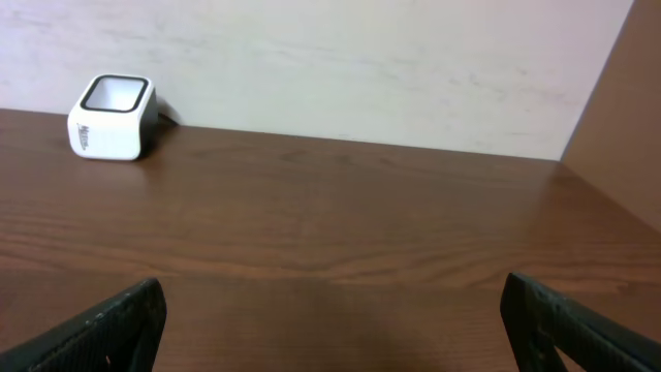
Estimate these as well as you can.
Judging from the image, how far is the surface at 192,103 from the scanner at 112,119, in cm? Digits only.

15.5

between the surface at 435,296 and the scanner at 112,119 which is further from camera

scanner at 112,119

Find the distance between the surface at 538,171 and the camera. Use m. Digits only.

0.623

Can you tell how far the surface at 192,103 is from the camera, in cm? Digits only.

57.3

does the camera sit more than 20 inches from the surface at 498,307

no

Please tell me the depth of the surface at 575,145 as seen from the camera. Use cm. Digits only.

63.6

